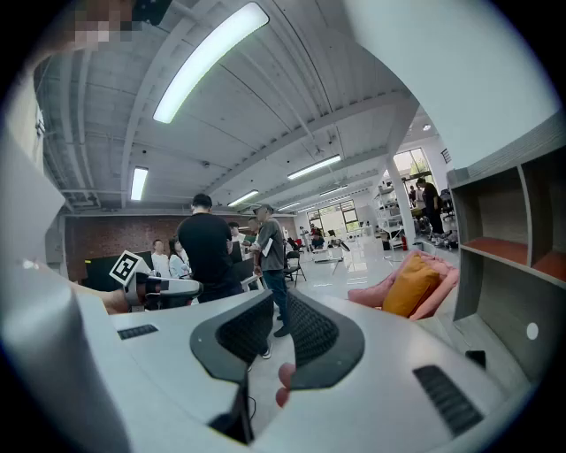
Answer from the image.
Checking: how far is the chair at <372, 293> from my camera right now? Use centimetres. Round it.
93 centimetres
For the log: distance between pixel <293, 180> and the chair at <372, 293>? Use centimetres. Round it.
389 centimetres
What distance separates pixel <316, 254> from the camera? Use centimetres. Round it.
466 centimetres
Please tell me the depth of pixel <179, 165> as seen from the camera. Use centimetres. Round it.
206 centimetres
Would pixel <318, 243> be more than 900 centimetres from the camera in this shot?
no
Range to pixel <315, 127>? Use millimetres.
1779 millimetres
